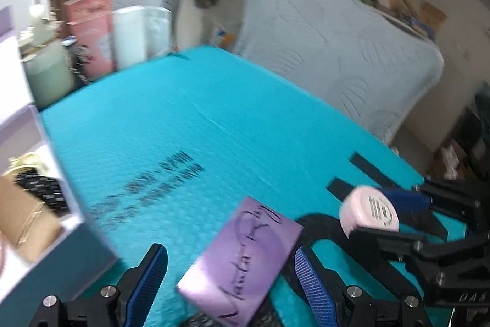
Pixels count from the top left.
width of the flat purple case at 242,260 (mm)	50
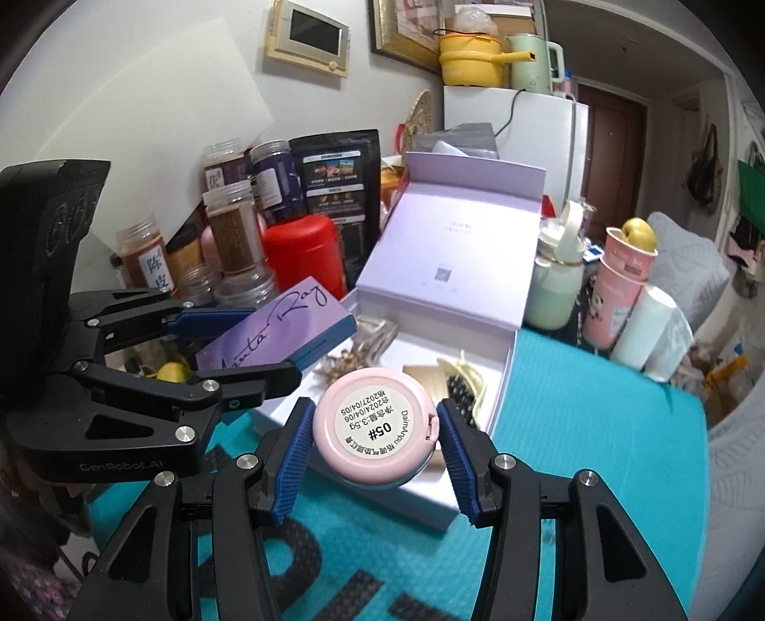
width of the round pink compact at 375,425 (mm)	47
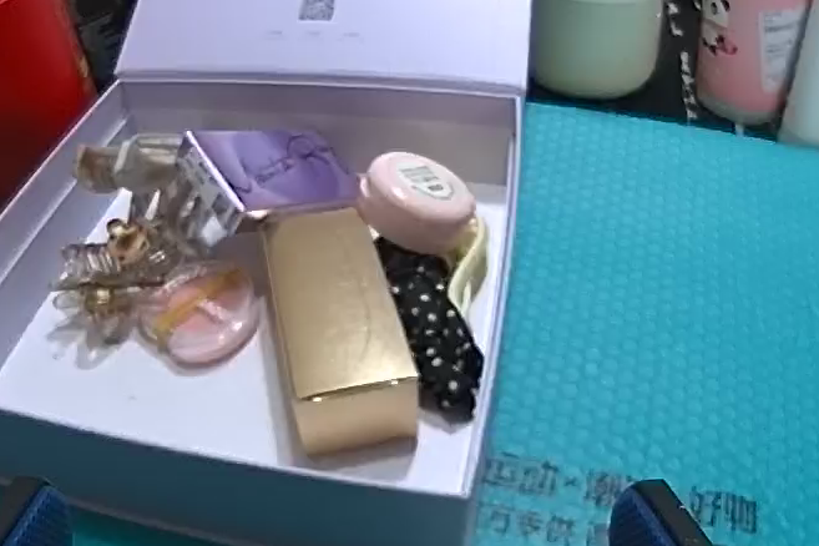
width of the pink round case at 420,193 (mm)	52
